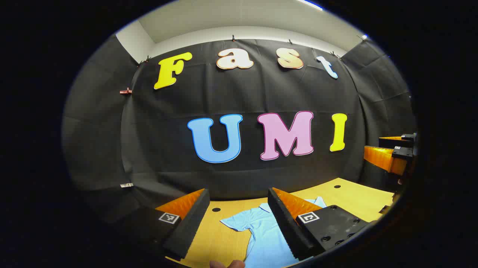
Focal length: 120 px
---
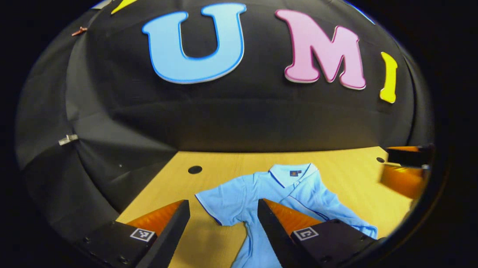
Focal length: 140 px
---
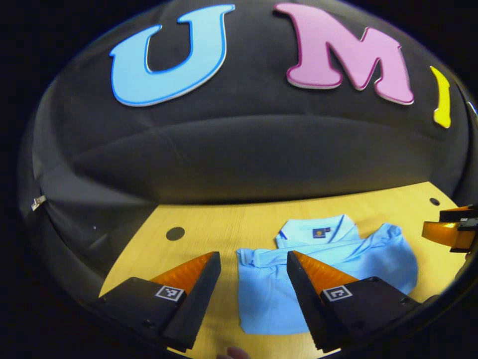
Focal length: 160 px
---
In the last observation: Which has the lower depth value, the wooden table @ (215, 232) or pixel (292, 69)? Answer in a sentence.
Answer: Pixel (292, 69) is the nearer one.
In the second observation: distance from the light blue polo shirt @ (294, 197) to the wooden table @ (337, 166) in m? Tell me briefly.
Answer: About 0.265 m, straight-line.
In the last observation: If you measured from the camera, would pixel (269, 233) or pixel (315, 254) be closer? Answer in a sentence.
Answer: Pixel (315, 254) is nearer the lens.
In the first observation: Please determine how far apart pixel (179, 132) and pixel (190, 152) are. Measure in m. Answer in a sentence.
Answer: My estimate is 0.143 m.
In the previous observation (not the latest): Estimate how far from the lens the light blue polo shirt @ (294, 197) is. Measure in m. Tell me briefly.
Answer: About 0.315 m from the camera.
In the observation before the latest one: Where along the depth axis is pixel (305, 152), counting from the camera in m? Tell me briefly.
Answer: Roughly 0.537 m from the viewpoint.
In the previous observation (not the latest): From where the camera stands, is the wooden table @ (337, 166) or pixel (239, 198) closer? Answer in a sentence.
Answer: Pixel (239, 198) is nearer the lens.
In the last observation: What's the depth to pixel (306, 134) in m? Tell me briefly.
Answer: Somewhere near 0.285 m.
